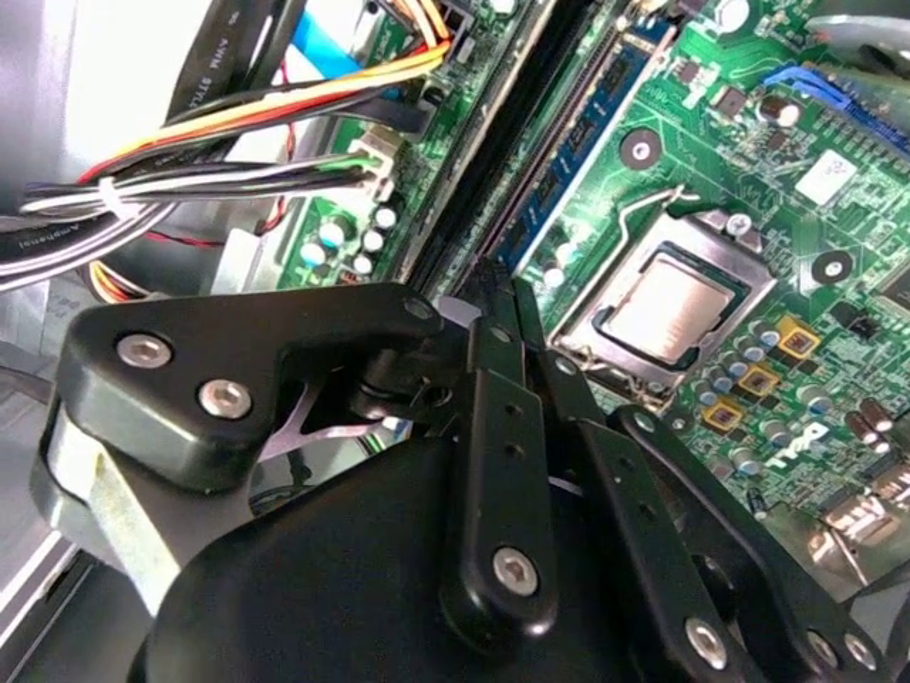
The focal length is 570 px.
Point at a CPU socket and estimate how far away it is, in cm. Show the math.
Location: (656, 316)
Edges: (601, 363), (732, 241)
Span in the image = √((732 − 601)² + (363 − 241)²) = 179 px
Actual span ≈ 5.7 cm
Distance = focal length × actual span ÷ span in the image = 570 × 5.7 ÷ 179 = 18.2 cm
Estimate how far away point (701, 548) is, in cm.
10.4
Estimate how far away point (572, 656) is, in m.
0.07
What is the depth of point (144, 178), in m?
0.12
